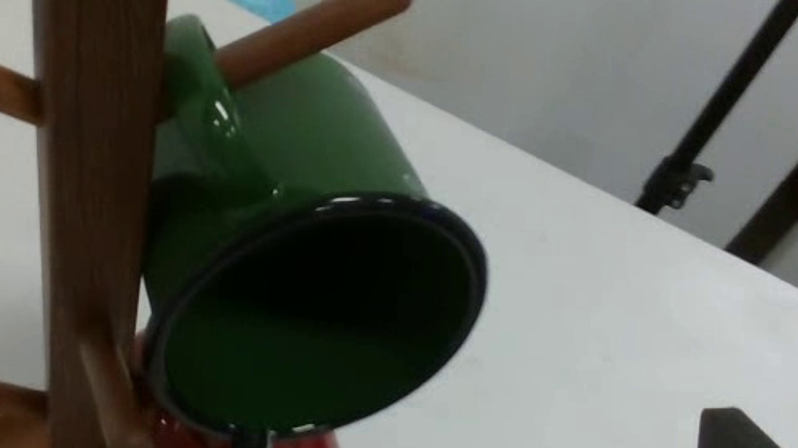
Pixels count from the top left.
object width the green mug - 8 centimeters
